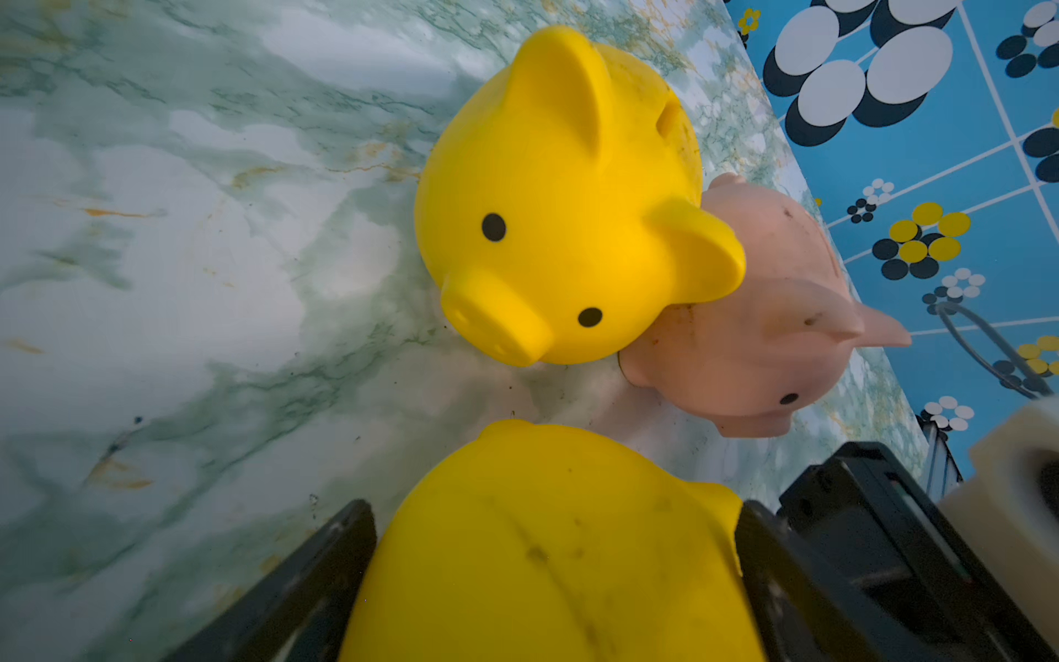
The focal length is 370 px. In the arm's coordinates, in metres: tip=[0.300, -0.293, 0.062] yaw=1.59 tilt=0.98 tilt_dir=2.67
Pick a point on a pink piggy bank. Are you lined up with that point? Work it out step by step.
Pink piggy bank: at (744, 357)
Spot straight below the gripper: (547, 521)
Offset right in the picture ≈ 0.096 m
Offset up in the picture ≈ 0.052 m
Picture right, in the arm's axes = (cos(yaw), sin(yaw)) = (cos(1.59), sin(1.59)) = (-0.019, 1.000)
Picture up, in the arm's axes = (-sin(yaw), cos(yaw)) = (-1.000, -0.019)
Move = offset right × picture right + offset up × picture up = 0.096 × (-0.019, 1.000) + 0.052 × (-1.000, -0.019) = (-0.054, 0.095) m
Target = tip + move = (0.300, -0.293) + (-0.054, 0.095) = (0.246, -0.198) m
Distance to move = √((-0.054)² + 0.095²) = 0.109 m
Lined up (within 0.02 m)? 0.109 ≥ 0.02, so no
